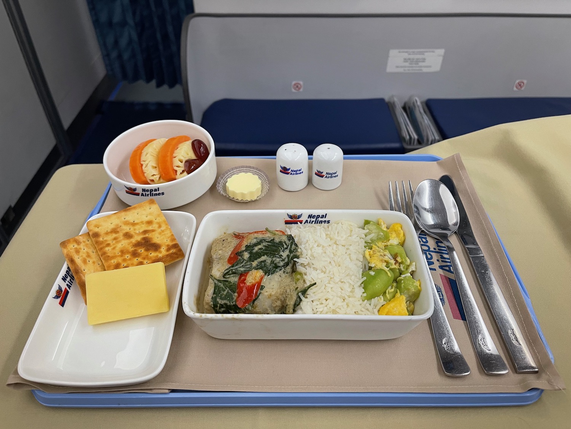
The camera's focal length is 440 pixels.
1. Need the blue plastic tray at (295,399)'s length.
roughly 385 millimetres
2. What's the distance to the blue plastic tray at (295,399) from the camera position?
roughly 329 millimetres
3. How long is the beige placemat at (346,359), as best you can tell?
roughly 404 millimetres
